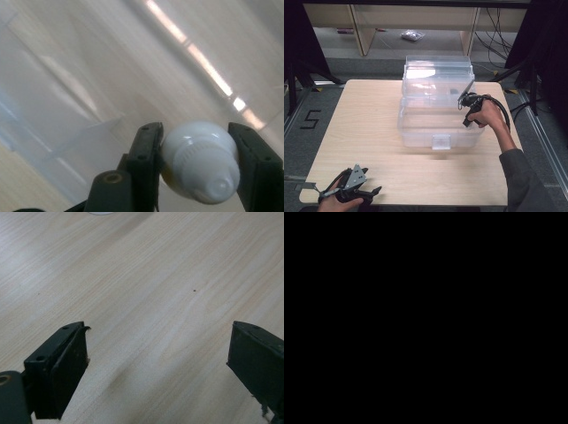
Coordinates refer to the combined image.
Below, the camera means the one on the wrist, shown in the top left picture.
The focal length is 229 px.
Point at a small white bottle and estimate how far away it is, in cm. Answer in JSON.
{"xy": [199, 159], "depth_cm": 7.3}
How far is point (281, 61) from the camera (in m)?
0.20
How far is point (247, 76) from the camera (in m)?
0.20
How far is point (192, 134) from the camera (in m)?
0.09
